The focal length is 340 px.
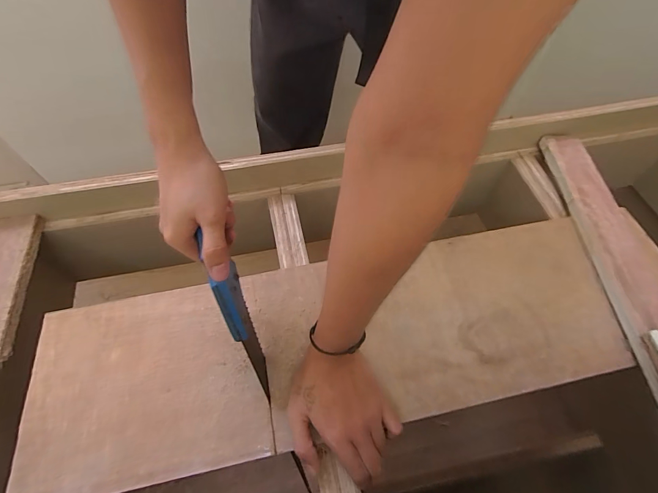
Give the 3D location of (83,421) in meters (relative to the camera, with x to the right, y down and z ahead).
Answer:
(-0.254, 0.181, 0.355)

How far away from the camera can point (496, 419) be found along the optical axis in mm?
710

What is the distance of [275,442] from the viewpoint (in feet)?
1.133

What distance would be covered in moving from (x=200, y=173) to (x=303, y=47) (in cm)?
34.3

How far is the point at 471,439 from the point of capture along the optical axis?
68.2 cm

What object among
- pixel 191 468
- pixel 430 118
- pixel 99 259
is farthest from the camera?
pixel 99 259

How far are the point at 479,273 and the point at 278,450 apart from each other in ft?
1.035

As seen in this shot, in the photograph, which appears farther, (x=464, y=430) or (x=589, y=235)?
(x=464, y=430)

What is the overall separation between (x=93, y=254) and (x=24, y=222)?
157 mm

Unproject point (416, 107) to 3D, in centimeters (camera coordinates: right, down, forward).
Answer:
(4.1, -6.5, 16.3)

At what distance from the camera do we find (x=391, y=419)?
341 millimetres

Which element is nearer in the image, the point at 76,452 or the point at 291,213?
the point at 76,452

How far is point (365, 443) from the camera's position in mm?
330

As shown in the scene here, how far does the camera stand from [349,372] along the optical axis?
34.8cm

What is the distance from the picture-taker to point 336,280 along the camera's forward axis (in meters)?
0.267

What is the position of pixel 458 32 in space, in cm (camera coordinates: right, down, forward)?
(5.1, -8.3, 13.5)

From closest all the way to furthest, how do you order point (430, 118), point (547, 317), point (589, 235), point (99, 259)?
point (430, 118) < point (547, 317) < point (589, 235) < point (99, 259)

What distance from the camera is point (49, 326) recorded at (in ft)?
1.326

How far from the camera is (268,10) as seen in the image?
0.513 meters

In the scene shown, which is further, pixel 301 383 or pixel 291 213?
pixel 291 213

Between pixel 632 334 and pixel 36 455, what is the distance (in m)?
0.645

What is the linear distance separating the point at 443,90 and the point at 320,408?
299 mm

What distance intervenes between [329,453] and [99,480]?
0.222 metres
